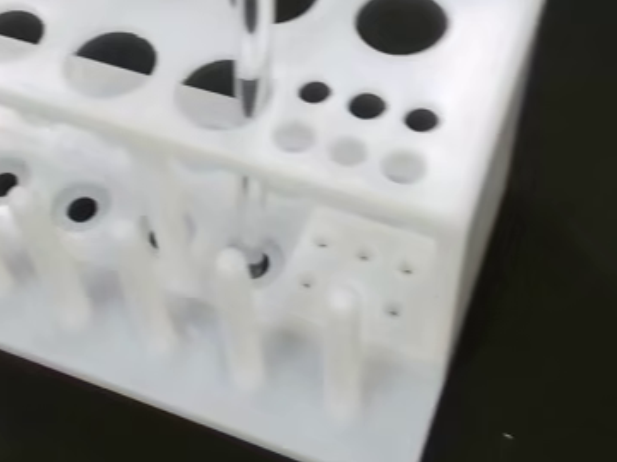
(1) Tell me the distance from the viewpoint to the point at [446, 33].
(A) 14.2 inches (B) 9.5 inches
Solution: B
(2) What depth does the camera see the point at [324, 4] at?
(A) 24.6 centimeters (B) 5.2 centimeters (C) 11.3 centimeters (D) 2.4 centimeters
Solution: A
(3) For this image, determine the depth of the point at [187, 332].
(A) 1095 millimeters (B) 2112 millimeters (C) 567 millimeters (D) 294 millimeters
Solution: D
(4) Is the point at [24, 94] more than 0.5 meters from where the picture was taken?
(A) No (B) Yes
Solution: A
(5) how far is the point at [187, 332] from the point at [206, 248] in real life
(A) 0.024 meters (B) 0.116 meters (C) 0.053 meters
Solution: A
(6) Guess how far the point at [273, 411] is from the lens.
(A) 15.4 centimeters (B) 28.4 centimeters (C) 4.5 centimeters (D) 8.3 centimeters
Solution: B
